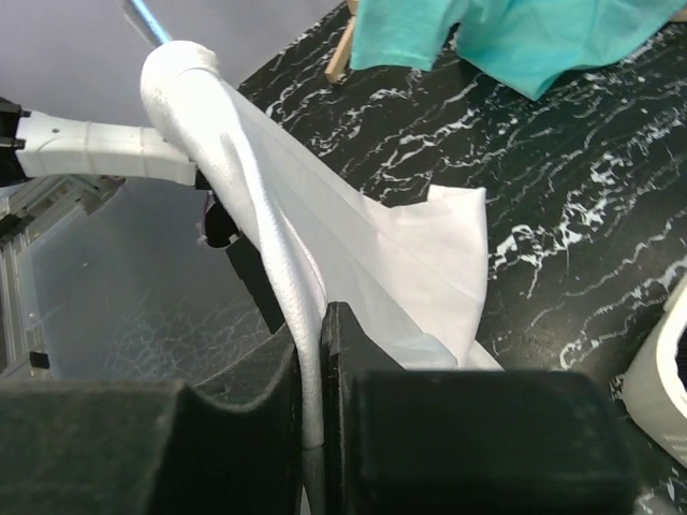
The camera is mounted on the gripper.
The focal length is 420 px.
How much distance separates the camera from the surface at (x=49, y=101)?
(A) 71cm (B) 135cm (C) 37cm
A
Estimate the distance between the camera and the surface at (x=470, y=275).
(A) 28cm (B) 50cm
B
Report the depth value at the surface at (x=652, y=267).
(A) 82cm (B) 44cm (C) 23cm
B
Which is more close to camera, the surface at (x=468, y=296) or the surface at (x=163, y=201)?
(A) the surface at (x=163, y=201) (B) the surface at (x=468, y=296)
B
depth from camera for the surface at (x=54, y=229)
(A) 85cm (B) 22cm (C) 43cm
A
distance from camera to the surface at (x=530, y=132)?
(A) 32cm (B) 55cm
B
